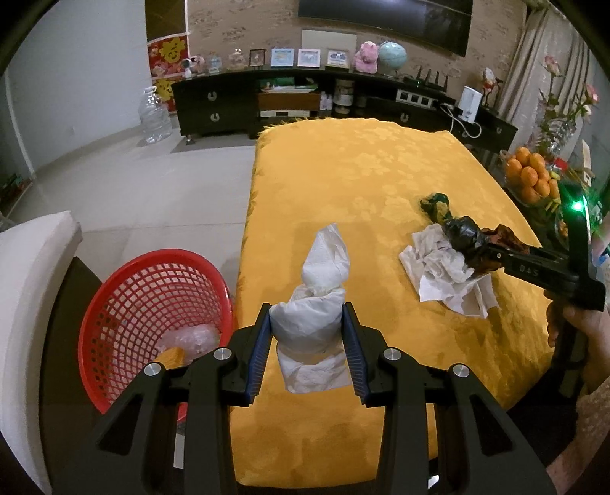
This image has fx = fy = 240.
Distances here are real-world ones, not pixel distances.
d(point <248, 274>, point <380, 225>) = 18 cm
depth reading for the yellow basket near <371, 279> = Not found
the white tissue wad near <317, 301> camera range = 11 cm
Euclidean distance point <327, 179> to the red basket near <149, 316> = 35 cm
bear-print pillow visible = No
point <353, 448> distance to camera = 14 cm
